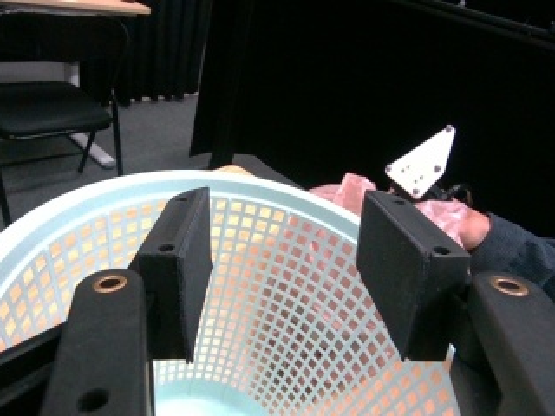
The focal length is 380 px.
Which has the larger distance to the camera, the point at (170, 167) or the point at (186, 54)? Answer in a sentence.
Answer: The point at (186, 54) is further away.
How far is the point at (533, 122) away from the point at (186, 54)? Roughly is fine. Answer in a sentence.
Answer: That's roughly 2.12 m.
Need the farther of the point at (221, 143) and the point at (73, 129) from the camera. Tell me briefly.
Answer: Farther: the point at (221, 143)
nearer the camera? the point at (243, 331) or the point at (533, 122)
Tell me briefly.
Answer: Looks like the point at (243, 331).
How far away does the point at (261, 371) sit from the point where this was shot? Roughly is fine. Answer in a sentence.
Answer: It's 0.33 m away.
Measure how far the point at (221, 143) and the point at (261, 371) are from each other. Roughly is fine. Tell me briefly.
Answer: Straight line: 1.50 m.
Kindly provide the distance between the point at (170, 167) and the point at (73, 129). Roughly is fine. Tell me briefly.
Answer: Around 0.70 m, point to point.
